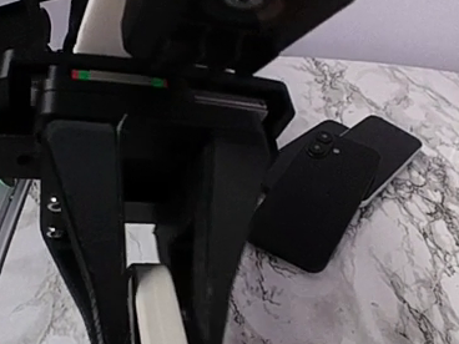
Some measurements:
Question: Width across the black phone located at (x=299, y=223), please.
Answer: 6.8 cm.

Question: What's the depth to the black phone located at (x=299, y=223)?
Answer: 32.7 cm.

